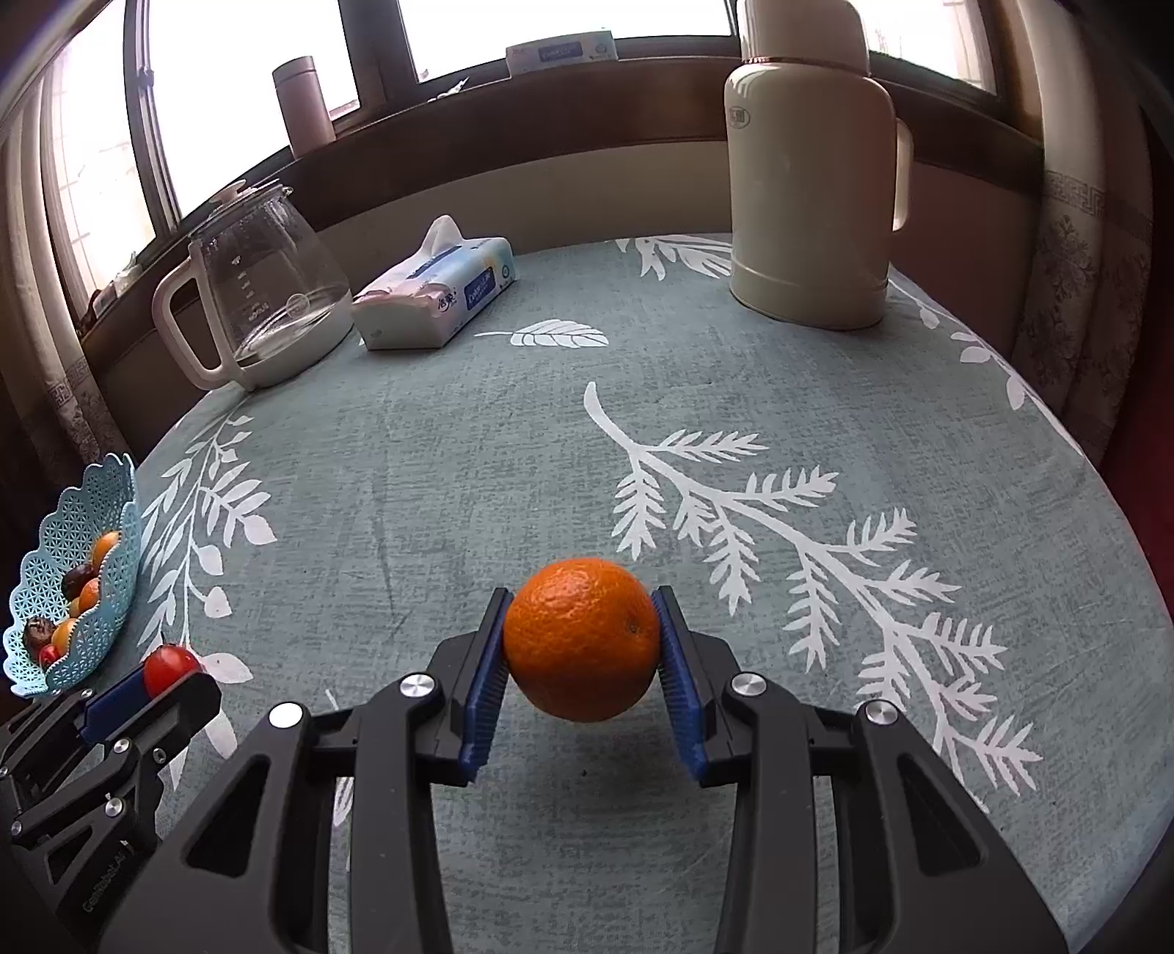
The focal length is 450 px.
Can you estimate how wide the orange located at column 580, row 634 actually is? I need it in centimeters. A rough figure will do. 4 centimeters
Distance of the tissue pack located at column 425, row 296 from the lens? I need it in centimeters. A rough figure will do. 29 centimeters
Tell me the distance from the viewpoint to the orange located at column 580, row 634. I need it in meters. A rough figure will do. 0.09 meters
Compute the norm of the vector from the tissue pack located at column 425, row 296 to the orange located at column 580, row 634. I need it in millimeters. 288 millimeters
